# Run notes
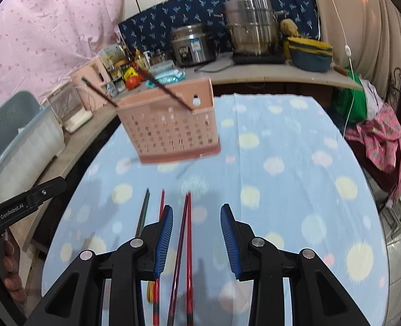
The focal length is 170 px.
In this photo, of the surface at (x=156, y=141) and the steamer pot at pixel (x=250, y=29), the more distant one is the steamer pot at pixel (x=250, y=29).
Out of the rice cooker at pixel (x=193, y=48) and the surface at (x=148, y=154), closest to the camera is the surface at (x=148, y=154).
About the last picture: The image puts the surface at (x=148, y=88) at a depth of 765 millimeters.
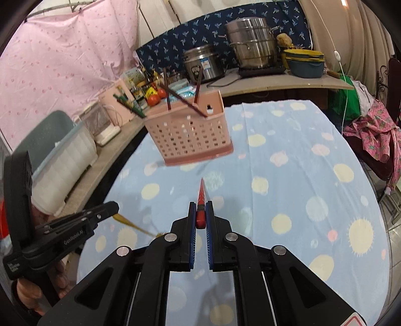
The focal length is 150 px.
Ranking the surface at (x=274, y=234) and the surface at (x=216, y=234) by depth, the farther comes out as the surface at (x=274, y=234).
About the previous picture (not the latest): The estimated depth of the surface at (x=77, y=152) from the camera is 437 millimeters.
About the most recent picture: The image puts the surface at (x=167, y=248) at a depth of 68 millimeters.
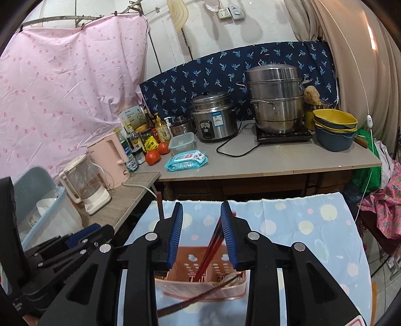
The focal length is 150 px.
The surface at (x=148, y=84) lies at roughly 1045 millimeters from the camera.
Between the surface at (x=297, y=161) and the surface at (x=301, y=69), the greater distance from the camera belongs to the surface at (x=301, y=69).
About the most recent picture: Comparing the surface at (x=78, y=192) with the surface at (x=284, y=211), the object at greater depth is the surface at (x=78, y=192).
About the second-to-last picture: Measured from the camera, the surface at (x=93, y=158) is 544 millimeters away.
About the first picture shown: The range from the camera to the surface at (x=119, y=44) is 1028 millimeters.
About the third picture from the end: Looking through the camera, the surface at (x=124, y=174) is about 368 millimeters away.
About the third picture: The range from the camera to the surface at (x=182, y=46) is 904 millimeters.
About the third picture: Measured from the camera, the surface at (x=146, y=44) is 914 millimeters away.
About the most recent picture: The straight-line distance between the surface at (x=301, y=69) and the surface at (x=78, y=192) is 1392 millimeters.
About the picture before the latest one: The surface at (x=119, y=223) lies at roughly 320 millimeters from the camera.
